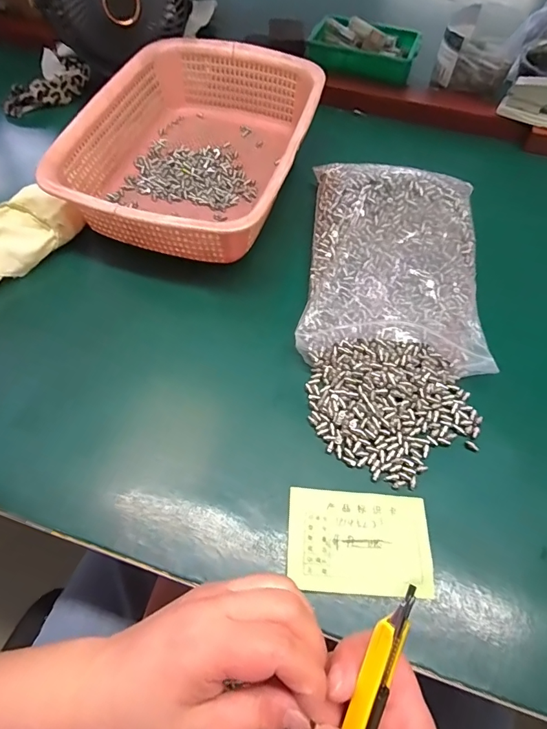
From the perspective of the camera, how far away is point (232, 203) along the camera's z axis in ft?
1.576

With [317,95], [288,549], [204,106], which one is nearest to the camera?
[288,549]

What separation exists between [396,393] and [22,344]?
13.41 inches

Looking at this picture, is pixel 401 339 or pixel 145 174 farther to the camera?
pixel 145 174

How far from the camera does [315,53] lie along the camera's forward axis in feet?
2.058

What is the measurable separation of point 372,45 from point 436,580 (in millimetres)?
673

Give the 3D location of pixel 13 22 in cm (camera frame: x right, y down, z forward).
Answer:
(-40.4, -53.2, 67.2)

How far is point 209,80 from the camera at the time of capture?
0.548m

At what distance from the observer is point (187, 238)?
393mm

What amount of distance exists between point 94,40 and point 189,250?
356mm

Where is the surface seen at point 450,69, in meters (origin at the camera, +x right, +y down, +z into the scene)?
(0.239, -0.397, 0.581)

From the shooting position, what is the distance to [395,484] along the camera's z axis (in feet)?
1.040

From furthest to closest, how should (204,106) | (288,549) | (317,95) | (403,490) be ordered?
(204,106) → (317,95) → (403,490) → (288,549)

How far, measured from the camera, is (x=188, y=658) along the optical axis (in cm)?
18.8

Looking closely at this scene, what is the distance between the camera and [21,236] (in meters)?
0.416

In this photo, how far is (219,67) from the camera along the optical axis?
0.530m

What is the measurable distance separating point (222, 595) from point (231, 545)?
3.11 inches

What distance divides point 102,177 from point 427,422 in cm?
41.8

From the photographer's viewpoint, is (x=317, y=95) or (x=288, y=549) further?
(x=317, y=95)

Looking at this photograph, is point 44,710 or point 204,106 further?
point 204,106

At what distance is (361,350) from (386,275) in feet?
0.314

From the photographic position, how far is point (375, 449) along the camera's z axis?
0.330 metres

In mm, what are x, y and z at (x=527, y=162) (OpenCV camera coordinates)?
(354, -282, 602)
